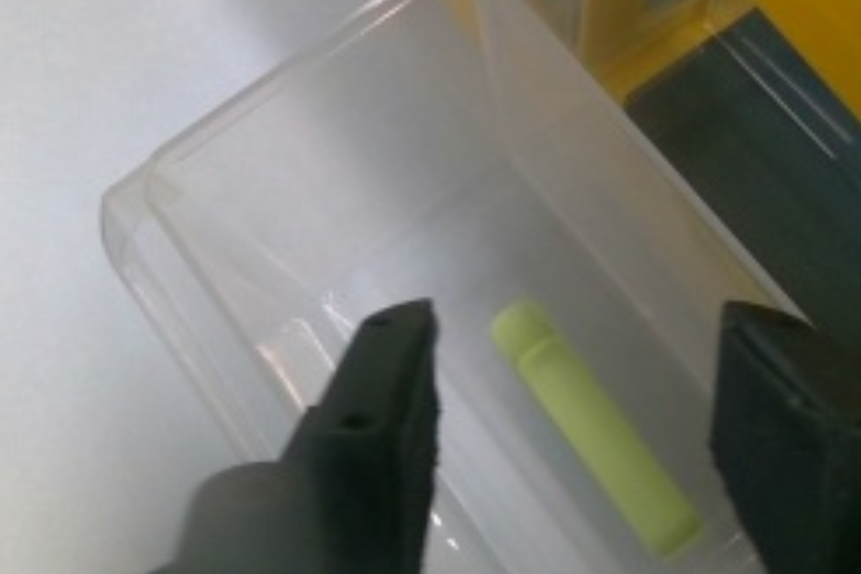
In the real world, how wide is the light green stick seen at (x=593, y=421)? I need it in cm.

1.3

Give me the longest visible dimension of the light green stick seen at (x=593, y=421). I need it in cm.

6.6

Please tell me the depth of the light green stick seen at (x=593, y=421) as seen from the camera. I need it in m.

0.173

